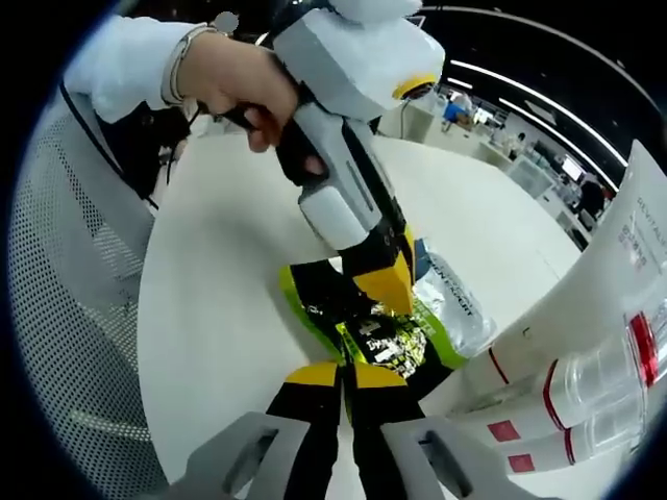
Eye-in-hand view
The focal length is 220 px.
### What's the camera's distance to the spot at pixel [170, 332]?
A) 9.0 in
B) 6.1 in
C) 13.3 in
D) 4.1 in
D) 4.1 in

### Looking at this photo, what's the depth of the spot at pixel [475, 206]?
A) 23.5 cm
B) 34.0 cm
B) 34.0 cm

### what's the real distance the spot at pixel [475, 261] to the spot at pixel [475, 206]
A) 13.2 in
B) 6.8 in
B) 6.8 in

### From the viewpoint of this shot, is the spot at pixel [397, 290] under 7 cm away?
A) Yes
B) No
B) No

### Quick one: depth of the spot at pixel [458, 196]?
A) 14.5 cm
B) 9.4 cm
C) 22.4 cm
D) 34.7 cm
D) 34.7 cm

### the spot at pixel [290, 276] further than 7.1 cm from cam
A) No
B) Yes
B) Yes

